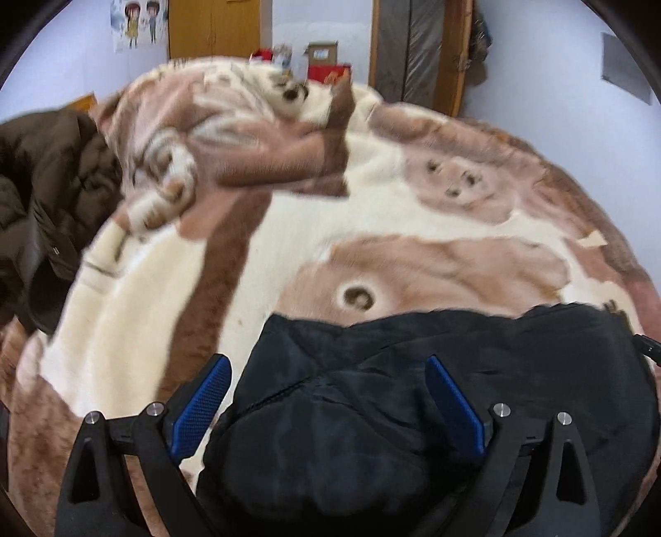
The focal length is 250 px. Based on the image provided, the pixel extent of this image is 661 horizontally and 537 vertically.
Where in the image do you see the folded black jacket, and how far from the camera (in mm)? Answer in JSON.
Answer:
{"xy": [413, 397], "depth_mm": 112}

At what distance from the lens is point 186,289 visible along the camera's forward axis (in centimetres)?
25.6

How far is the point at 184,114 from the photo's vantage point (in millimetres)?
318

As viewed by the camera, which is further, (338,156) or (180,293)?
(338,156)

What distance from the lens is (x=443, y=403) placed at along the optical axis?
0.088 metres

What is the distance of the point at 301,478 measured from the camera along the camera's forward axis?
0.084 m

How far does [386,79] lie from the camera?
2.073m

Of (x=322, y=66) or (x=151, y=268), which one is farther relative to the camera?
(x=322, y=66)

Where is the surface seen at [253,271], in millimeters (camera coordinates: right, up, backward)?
(-81, 13, -273)

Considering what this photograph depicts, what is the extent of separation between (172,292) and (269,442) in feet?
0.732

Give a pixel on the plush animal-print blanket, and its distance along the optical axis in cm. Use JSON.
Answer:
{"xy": [289, 231], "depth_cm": 31.6}

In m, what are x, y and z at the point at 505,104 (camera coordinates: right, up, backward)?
(1.449, 1.447, -1.273)

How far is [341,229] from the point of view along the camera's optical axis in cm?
32.1

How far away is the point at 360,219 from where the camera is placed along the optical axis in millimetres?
337

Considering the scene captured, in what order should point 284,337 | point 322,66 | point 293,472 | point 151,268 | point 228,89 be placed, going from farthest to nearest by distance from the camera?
1. point 322,66
2. point 228,89
3. point 151,268
4. point 284,337
5. point 293,472

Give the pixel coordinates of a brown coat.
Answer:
(41, 198)

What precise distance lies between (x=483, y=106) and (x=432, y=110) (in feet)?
2.850

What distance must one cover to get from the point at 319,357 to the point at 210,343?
13.5cm

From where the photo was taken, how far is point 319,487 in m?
0.081

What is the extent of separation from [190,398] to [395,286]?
23.1cm
